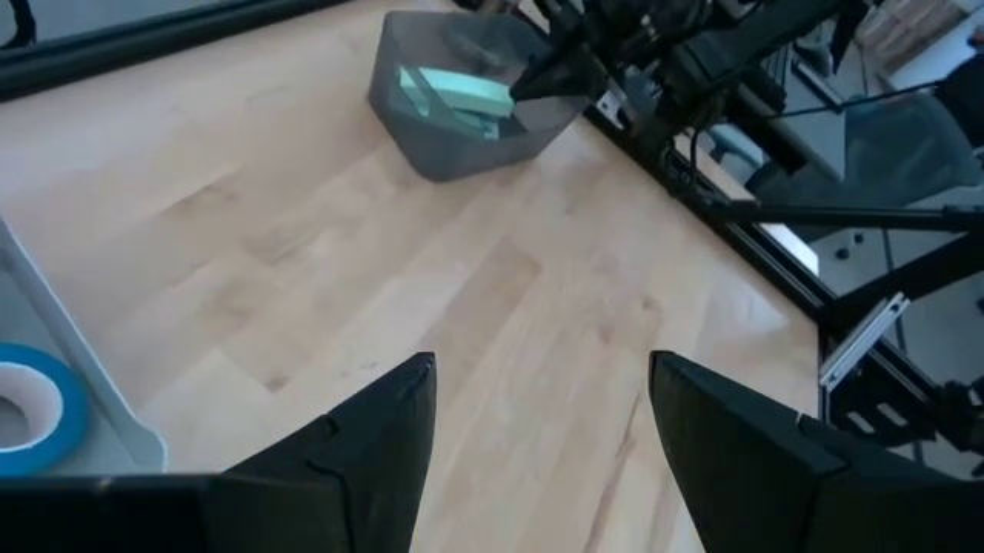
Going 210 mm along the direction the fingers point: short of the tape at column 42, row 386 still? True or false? false
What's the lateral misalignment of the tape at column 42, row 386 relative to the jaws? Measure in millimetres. 225 mm left
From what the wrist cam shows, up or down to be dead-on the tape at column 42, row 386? down
